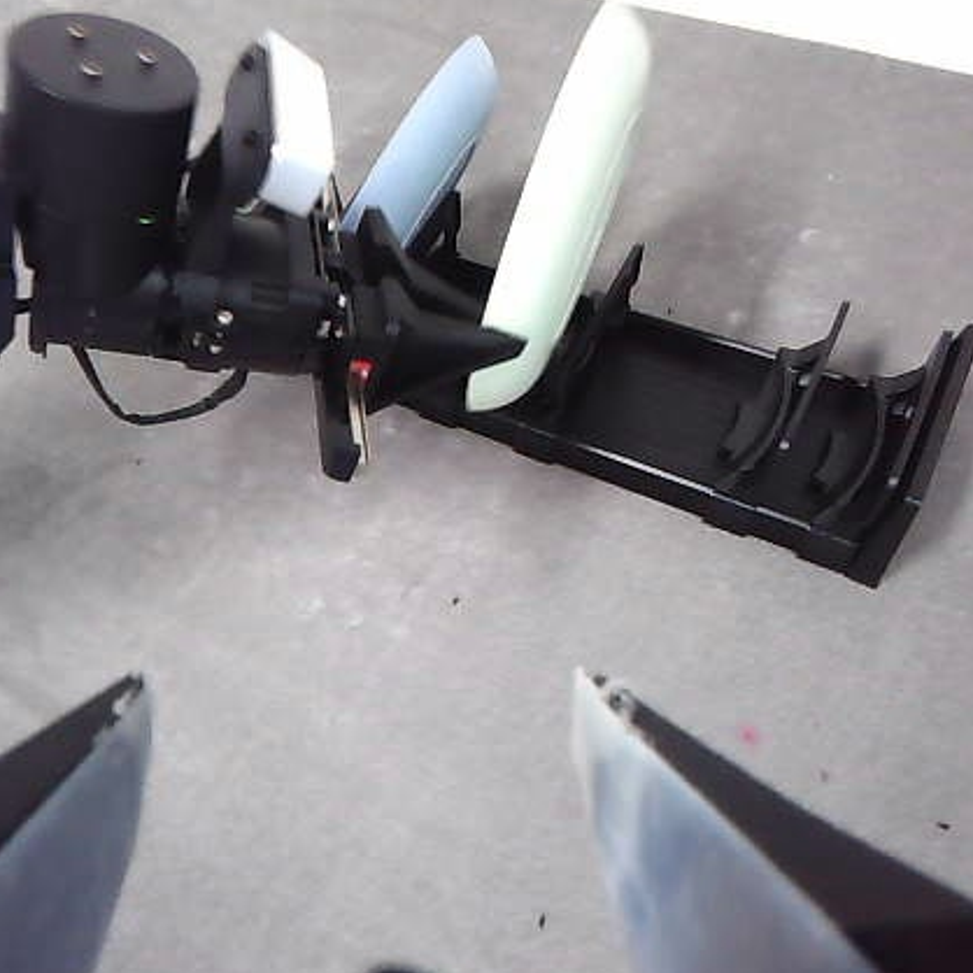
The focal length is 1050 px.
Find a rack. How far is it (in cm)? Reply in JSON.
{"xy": [734, 445], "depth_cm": 57.2}
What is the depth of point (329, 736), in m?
0.528
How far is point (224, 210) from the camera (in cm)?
39.0
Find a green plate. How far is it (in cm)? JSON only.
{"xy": [571, 180], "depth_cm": 42.8}
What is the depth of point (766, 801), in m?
0.099
